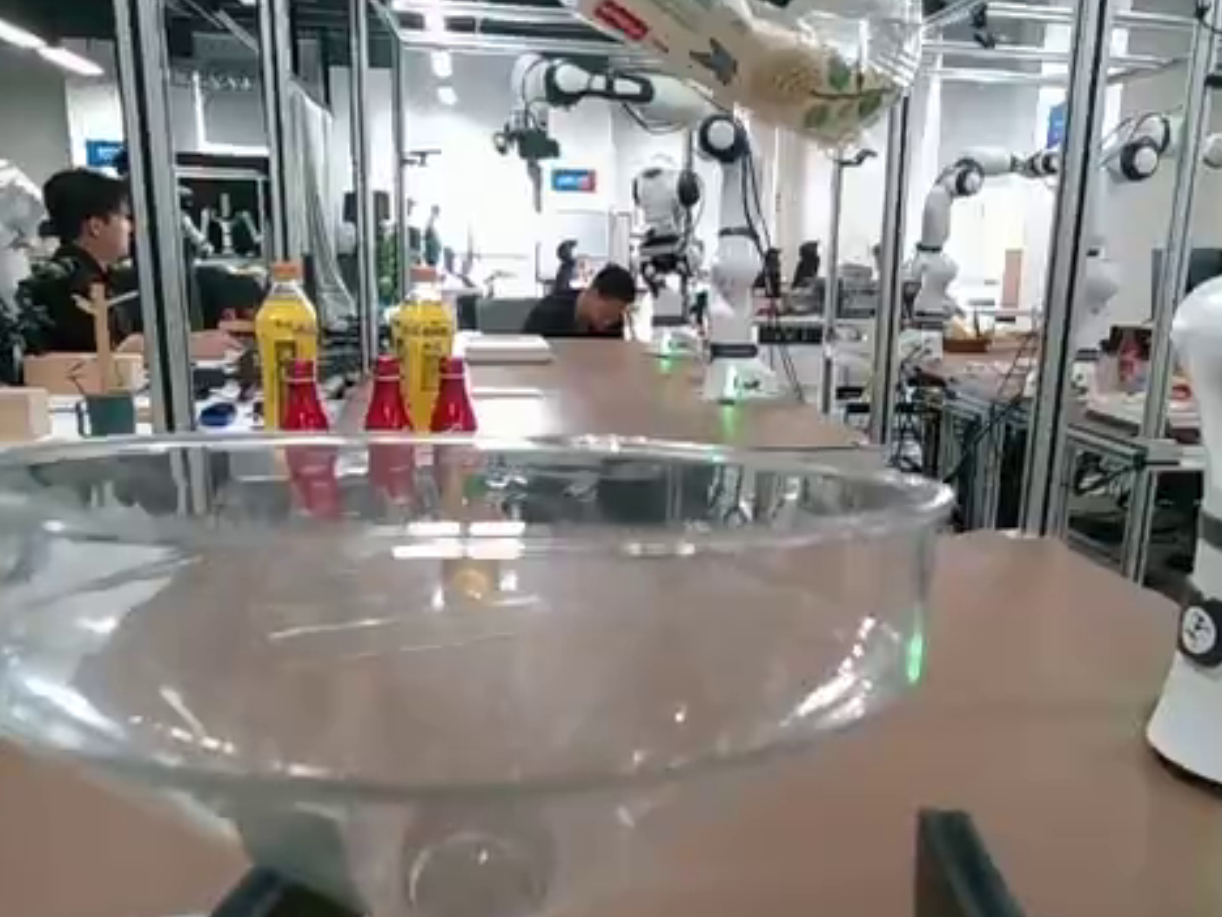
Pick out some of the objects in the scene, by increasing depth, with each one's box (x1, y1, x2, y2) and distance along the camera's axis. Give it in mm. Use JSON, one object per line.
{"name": "red sauce bottle", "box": [279, 361, 342, 517], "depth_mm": 201}
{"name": "red sauce bottle", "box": [363, 355, 415, 499], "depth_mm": 210}
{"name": "yellow oil bottle", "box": [256, 261, 319, 431], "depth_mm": 1055}
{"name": "yellow oil bottle", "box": [392, 266, 454, 434], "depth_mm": 1076}
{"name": "red sauce bottle", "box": [431, 358, 478, 434], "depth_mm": 1109}

